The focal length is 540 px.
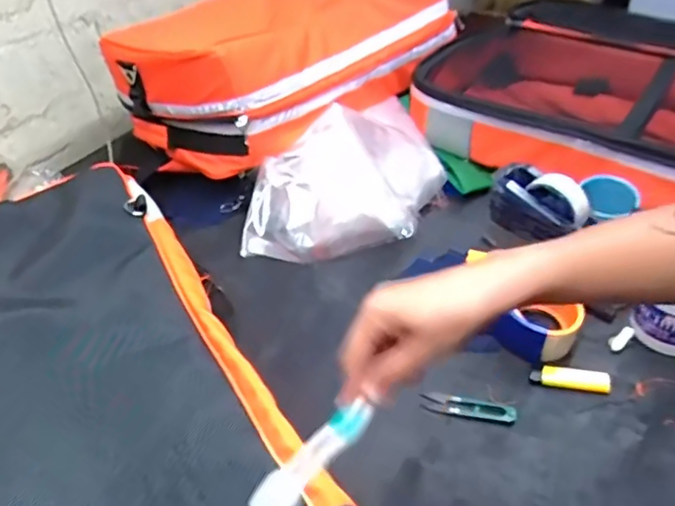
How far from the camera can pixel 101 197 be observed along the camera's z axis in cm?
61.0

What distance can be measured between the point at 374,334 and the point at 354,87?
0.760m

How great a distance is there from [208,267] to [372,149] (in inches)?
11.92

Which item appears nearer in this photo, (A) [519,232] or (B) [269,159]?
(A) [519,232]

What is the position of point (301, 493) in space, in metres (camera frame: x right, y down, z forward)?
(-0.023, 0.155, 0.348)

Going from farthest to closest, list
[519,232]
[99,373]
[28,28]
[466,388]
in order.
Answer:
[28,28]
[519,232]
[466,388]
[99,373]

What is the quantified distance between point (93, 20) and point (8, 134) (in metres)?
0.294

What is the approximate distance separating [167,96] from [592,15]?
115.9cm

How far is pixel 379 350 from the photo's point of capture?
1.191 ft

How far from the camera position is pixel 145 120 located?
90.7cm

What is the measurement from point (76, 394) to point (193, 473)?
0.387ft

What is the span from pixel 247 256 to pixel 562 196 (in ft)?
1.492

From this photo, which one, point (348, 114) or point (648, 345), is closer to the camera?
point (648, 345)

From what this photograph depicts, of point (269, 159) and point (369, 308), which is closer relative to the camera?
point (369, 308)

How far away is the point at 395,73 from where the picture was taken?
105.0 centimetres

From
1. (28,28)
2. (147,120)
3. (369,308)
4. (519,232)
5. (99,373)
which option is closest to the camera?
(369,308)

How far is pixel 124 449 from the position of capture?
37.8cm

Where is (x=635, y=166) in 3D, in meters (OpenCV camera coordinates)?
(0.420, -0.122, 0.781)

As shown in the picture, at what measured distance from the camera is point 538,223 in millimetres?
709

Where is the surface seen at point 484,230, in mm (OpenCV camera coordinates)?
(209, -32, 780)

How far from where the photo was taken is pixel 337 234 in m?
0.829

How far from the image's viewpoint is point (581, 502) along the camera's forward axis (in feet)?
1.698

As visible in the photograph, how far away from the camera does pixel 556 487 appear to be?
53.0 cm
